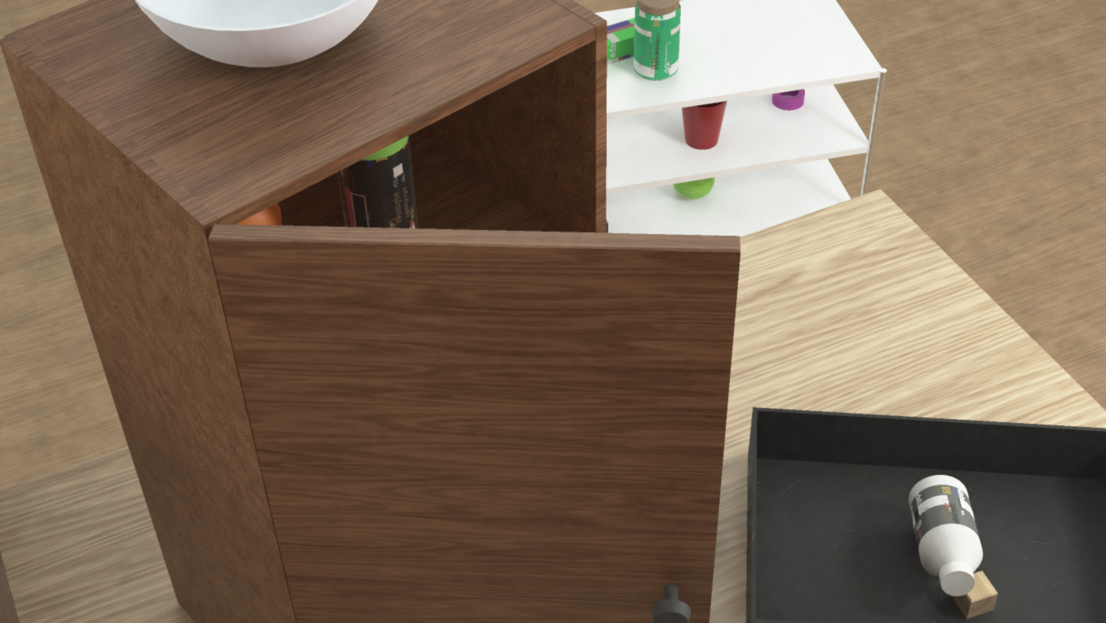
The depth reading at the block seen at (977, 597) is 142 centimetres.
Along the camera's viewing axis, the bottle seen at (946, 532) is 141 centimetres out.
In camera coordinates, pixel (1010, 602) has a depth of 145 centimetres.
